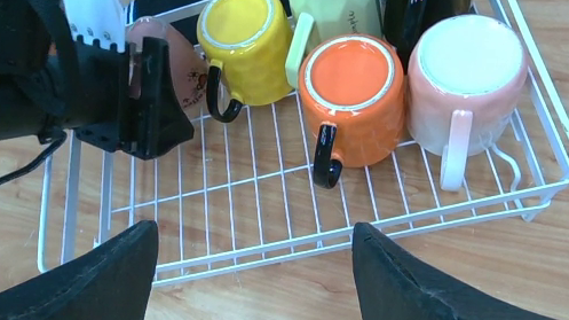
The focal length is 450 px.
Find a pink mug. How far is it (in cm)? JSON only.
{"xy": [188, 68], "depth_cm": 44.2}
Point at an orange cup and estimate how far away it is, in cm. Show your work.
Location: (350, 75)
Endpoints: (344, 36), (364, 165)
Apparent size = √((364 − 344)² + (165 − 36)²) = 131 px
Actual size ≈ 11.2 cm
Depth = focal length × actual size / apparent size = 450 × 11.2 / 131 = 38.5 cm
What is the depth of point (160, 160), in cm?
52.3
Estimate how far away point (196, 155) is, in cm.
51.3
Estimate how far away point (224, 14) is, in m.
0.409
